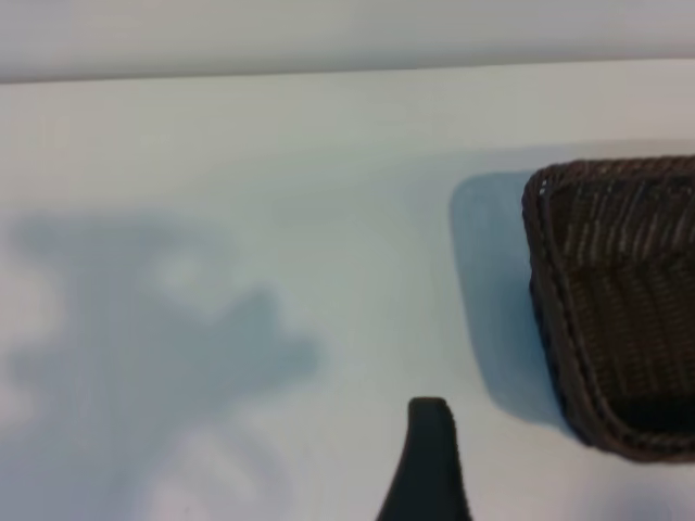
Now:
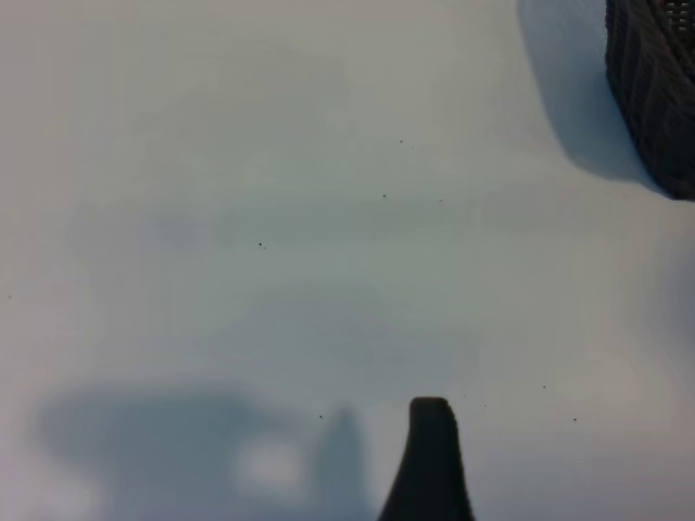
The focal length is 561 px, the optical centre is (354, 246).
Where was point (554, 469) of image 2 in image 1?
out of view
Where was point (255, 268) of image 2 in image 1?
out of view
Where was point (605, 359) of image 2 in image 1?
out of view
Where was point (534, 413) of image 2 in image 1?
out of view
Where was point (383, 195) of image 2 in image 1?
out of view
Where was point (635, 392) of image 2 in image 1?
out of view
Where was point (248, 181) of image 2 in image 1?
out of view
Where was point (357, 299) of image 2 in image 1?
out of view
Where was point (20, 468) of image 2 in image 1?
out of view
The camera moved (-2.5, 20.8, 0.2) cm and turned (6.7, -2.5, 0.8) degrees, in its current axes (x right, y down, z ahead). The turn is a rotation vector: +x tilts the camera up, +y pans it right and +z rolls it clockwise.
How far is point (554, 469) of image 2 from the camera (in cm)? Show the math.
Same point in image 1: out of view, so can't triangulate
Depth by eye: about 20.2 cm
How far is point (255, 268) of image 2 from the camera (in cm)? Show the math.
Same point in image 1: out of view, so can't triangulate
Depth by eye: about 24.6 cm
